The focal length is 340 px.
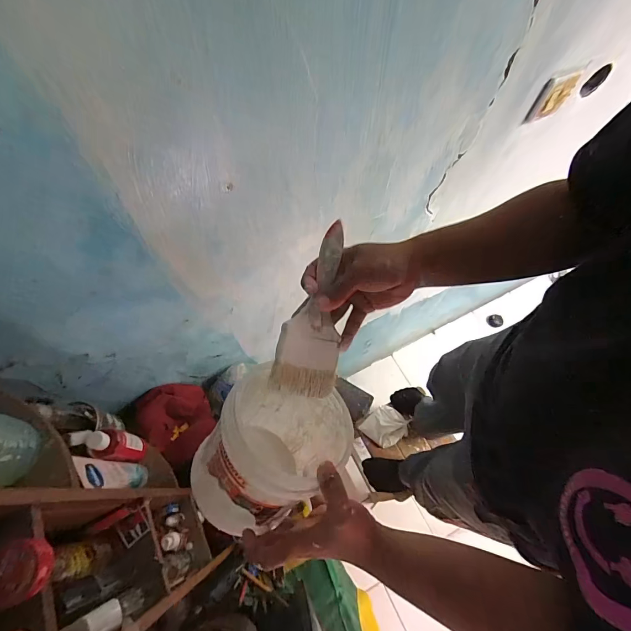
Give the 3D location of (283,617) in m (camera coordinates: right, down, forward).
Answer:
(-0.078, 0.738, 0.834)

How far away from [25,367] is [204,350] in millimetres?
326

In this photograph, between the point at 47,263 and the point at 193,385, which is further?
the point at 193,385

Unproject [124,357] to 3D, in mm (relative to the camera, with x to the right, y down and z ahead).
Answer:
(-370, 82, 661)

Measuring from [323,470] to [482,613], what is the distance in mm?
199

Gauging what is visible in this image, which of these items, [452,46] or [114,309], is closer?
[452,46]

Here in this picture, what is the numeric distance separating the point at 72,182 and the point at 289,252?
0.34 m

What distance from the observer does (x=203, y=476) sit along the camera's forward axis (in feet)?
1.35

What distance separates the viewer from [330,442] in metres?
0.41

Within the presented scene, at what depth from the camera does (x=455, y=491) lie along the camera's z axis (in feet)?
2.02

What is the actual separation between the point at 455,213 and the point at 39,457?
2.854ft

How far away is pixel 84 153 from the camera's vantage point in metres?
0.34

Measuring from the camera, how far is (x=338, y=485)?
0.32 m

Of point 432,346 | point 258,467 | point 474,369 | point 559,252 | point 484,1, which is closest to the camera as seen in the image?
point 258,467

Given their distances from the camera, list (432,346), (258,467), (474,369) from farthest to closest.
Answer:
(432,346) → (474,369) → (258,467)

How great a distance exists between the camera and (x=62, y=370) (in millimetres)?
597

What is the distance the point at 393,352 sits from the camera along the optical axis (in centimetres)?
184.5

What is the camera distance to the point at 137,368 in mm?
716

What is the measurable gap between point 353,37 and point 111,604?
2.174ft

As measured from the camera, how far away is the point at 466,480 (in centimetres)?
56.5

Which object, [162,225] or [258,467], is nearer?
[258,467]

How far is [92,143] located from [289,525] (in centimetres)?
46.7

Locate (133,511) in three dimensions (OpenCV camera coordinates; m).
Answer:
(-0.249, 0.268, 0.467)
